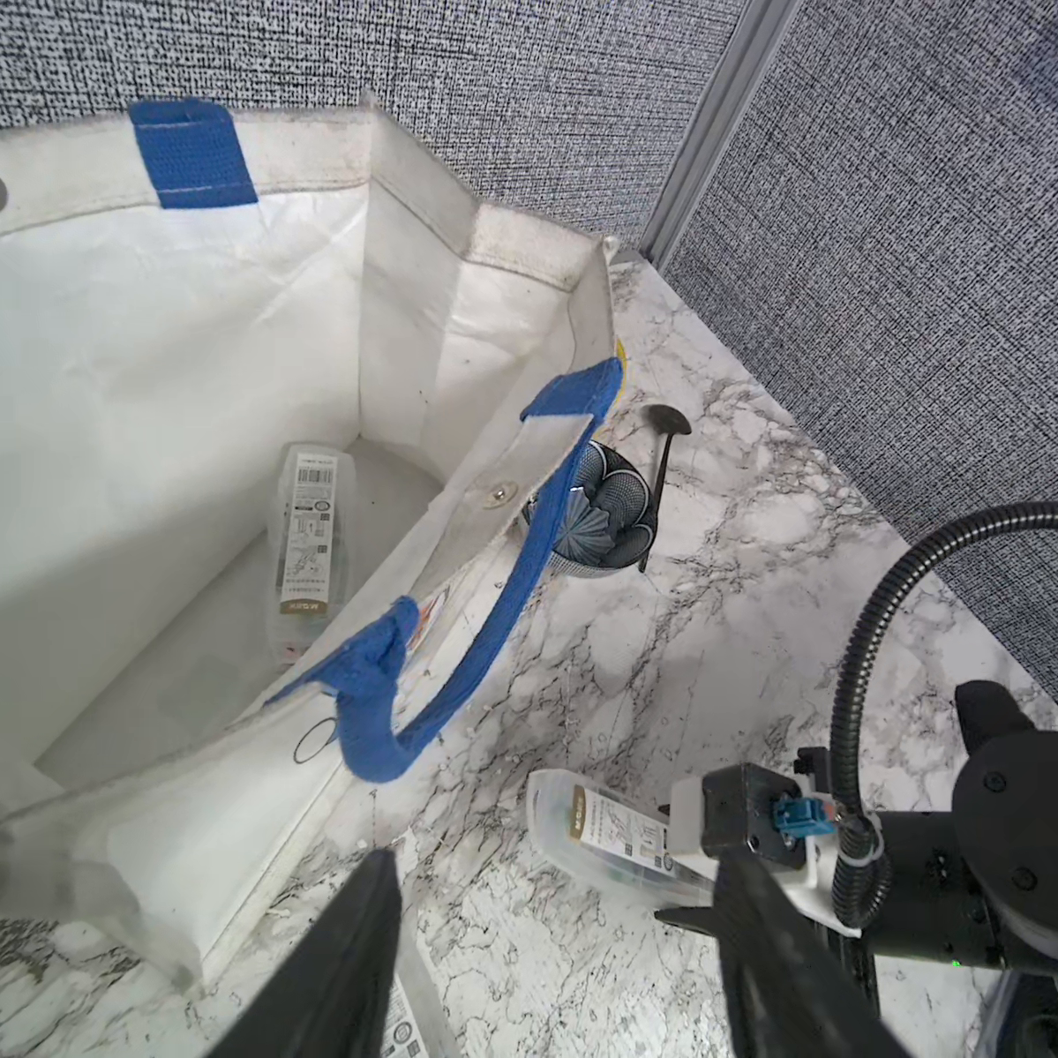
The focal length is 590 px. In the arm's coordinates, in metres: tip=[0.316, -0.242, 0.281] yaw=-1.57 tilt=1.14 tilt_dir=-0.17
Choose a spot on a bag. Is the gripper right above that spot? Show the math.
Bag: pixel (20, 339)
Spot straight below the gripper: (363, 964)
Error right in the image ≈ -0.182 m
Error up in the image ≈ 0.183 m
Image right, in the arm's axes = (cos(yaw), sin(yaw)) = (cos(-1.57), sin(-1.57)) = (0.001, -1.000)
Image up, in the arm's axes = (-sin(yaw), cos(yaw)) = (1.000, 0.001)
Move = error right × image right + error up × image up = -0.182 × (0.001, -1.000) + 0.183 × (1.000, 0.001) = (0.183, 0.182) m
Goal = tip + move = (0.316, -0.242) + (0.183, 0.182) = (0.499, -0.060) m
Length of the move = √(0.183² + 0.182²) = 0.258 m
Lined up (within 0.02 m)? 0.258 ≥ 0.02, so no
